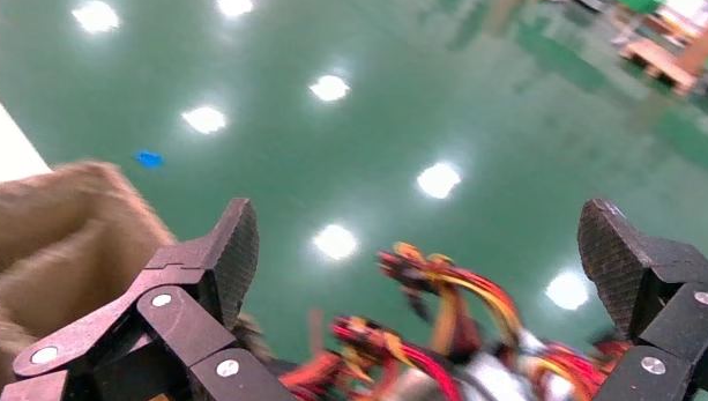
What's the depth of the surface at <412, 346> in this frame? That's 354 mm.
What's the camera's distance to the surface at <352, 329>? Roughly 383 mm.
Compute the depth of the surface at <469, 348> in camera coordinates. About 391 mm from the camera.
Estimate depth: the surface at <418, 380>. Depth: 350 mm.
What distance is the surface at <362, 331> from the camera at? That's 377 mm.
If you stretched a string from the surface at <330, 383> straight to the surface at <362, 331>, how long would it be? Estimated: 80 mm.
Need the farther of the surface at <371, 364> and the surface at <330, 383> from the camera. I'd go with the surface at <371, 364>.
